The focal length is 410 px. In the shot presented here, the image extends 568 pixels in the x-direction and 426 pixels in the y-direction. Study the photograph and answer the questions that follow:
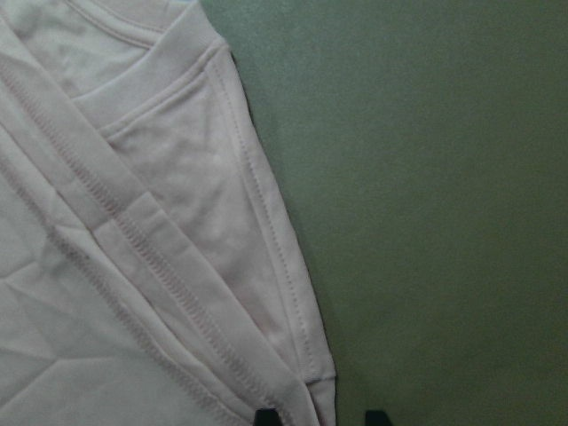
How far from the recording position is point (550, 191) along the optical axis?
0.461 feet

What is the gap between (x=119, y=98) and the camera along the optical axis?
0.538 feet

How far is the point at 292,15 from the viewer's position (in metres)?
0.159

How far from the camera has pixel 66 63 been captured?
6.70 inches

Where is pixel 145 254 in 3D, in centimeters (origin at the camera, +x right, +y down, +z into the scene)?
(-5.3, 1.6, 15.6)

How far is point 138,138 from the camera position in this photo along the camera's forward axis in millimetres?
161

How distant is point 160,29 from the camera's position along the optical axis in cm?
16.5

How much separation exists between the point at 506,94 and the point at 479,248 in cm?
5.6

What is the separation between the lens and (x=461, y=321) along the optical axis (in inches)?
5.52

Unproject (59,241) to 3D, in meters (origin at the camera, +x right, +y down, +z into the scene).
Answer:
(-0.089, 0.012, 0.161)

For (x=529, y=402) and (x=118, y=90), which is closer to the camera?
(x=529, y=402)

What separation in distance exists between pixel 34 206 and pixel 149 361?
77 millimetres

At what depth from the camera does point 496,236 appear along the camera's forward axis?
5.56 inches

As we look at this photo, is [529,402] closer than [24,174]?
Yes

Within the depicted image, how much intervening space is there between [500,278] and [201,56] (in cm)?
13.6

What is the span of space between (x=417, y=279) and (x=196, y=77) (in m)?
0.112

